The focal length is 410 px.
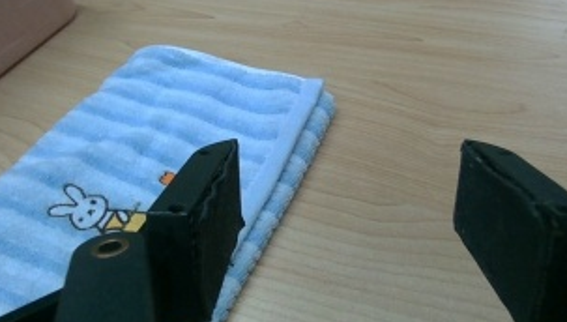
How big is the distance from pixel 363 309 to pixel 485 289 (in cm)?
5.5

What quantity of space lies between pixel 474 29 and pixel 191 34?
0.226 meters

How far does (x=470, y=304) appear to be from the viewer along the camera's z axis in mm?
175

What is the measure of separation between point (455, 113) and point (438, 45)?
7.2cm

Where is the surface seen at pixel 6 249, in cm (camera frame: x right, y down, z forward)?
(-13.0, 4.2, 20.3)

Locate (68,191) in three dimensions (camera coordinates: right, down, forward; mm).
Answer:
(-110, 16, 219)

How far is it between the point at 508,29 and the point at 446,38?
1.98 inches

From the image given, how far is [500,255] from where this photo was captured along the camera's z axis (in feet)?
0.259

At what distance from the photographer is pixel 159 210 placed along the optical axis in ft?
0.235

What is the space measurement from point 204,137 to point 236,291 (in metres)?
0.093

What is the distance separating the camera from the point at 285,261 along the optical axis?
19.9 centimetres

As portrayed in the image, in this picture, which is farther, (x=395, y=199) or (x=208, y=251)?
(x=395, y=199)

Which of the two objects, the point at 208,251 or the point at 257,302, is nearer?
the point at 208,251

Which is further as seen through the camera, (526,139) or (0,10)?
(0,10)

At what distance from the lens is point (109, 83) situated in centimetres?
27.6

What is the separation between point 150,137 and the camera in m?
0.239

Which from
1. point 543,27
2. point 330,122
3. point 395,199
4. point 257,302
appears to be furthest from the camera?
point 543,27

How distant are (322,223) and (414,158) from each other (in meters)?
0.067

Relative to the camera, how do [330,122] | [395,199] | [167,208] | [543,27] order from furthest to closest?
[543,27], [330,122], [395,199], [167,208]

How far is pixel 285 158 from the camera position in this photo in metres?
0.221

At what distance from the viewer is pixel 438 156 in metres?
0.228

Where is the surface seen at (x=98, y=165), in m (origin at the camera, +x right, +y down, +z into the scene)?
(-0.099, 0.002, 0.228)

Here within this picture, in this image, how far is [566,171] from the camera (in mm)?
211
